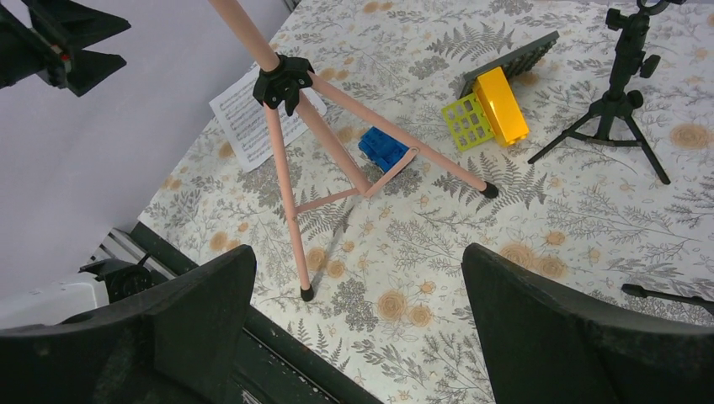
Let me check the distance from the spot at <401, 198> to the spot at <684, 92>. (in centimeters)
40.2
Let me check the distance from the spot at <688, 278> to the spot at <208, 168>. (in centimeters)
79.9
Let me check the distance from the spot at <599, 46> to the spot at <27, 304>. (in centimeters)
86.7
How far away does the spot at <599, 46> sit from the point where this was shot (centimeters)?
55.7
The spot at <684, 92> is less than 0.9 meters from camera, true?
Yes.
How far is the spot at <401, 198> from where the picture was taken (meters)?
0.567
